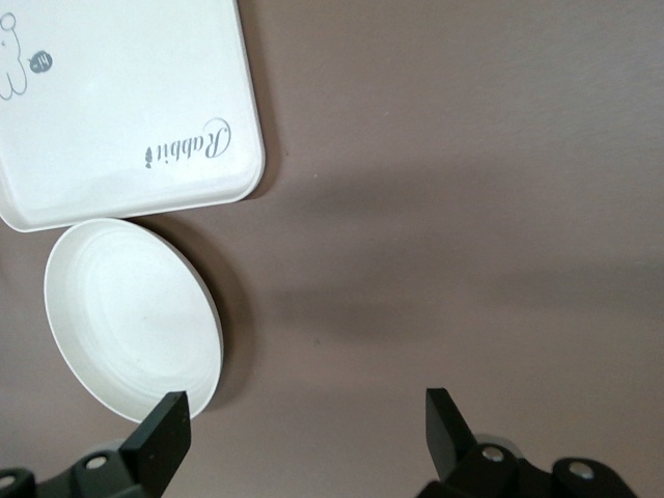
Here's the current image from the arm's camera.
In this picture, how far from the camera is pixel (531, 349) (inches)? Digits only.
10.2

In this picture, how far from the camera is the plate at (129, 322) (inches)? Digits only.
15.1

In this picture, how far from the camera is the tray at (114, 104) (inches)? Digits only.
12.5

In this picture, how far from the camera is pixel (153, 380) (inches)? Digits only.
15.4

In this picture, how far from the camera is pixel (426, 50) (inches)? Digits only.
9.2

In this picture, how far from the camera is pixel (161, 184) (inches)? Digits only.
12.7

